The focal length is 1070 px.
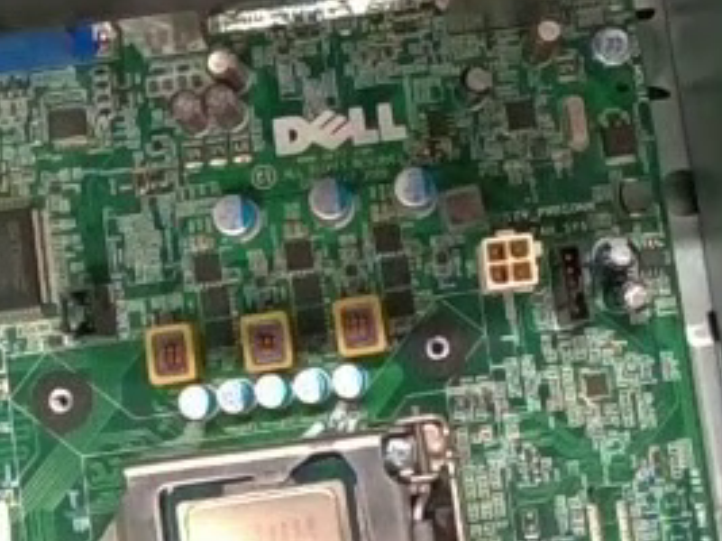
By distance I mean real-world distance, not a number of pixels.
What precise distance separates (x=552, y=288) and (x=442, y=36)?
0.056m

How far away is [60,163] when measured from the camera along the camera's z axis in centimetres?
21.9

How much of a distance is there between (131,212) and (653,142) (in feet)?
0.348

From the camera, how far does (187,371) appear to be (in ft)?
0.676

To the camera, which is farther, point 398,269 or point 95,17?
point 398,269

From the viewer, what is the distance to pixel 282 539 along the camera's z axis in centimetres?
20.3

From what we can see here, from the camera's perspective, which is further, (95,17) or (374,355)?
(374,355)

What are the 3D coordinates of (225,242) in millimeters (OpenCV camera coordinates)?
(-27, -6, 216)

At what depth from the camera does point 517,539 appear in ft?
0.682

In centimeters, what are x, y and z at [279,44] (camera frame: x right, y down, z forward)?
(-1.6, -4.6, 22.0)

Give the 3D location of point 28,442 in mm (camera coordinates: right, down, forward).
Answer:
(-66, 34, 213)

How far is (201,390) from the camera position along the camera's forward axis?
20.6cm

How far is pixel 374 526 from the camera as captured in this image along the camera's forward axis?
0.677ft

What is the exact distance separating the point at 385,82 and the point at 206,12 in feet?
0.126

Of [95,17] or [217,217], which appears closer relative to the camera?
[95,17]

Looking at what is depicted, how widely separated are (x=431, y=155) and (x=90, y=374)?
81 mm

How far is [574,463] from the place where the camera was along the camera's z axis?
0.686 feet

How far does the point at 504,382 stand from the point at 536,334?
0.46 inches

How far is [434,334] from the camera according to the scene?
0.212 metres

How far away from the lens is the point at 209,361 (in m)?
0.212

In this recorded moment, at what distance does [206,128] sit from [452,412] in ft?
0.247
